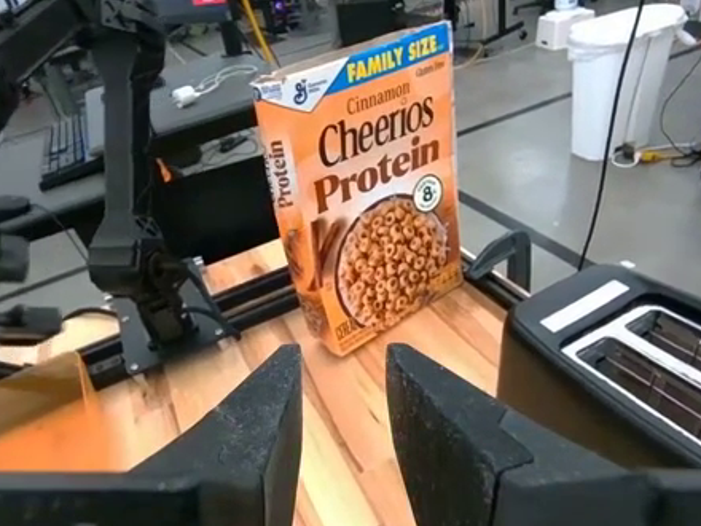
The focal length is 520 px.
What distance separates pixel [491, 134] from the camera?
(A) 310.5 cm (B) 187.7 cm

(A)

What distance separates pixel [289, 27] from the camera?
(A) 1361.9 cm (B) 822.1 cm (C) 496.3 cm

(C)

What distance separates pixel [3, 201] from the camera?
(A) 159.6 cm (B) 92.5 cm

(B)

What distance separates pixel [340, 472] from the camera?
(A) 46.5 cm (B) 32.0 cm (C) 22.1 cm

(A)

